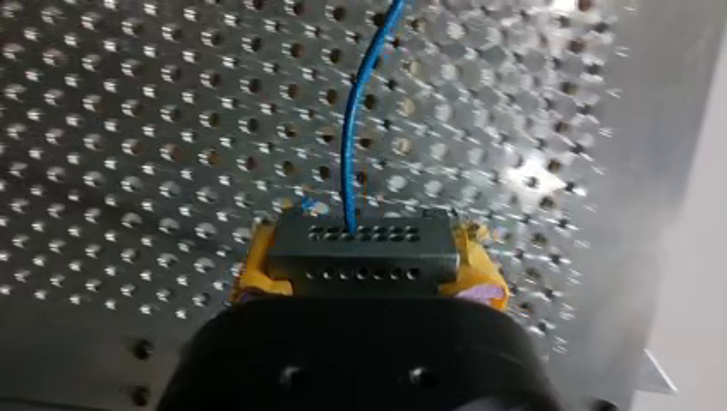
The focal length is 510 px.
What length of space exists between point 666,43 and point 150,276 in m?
0.305

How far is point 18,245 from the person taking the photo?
0.944ft

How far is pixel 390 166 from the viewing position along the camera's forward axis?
0.906ft

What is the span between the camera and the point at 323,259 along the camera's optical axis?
11.9cm

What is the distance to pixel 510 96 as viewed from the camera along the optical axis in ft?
0.887

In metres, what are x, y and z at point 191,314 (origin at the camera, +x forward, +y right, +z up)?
(0.298, -0.101, -0.055)

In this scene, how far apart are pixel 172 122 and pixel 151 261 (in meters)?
0.078

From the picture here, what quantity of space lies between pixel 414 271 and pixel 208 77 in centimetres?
19.9

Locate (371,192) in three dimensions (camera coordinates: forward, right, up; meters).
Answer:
(0.280, 0.003, 0.015)

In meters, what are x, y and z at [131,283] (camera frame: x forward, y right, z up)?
(0.292, -0.132, -0.036)

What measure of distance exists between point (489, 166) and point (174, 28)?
0.181 m

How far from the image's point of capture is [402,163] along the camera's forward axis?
0.905ft

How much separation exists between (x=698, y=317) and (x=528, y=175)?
144 millimetres

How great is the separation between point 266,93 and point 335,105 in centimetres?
3.7

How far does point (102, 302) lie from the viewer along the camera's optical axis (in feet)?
0.964

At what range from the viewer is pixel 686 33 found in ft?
0.883

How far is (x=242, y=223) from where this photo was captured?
0.289 m

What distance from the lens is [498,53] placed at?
0.882 feet
